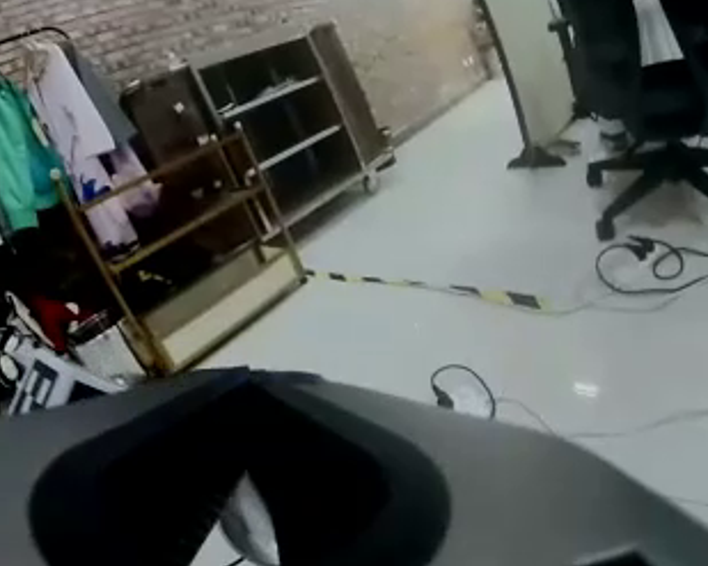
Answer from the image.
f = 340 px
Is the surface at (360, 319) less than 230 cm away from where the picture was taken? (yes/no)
Yes.
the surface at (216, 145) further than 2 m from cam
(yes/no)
No.
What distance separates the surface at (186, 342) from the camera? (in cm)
About 104.0 cm.
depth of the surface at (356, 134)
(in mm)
About 1835 mm.
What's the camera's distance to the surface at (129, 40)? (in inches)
About 47.7 in.
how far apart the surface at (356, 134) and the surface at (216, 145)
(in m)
About 1.032 m.
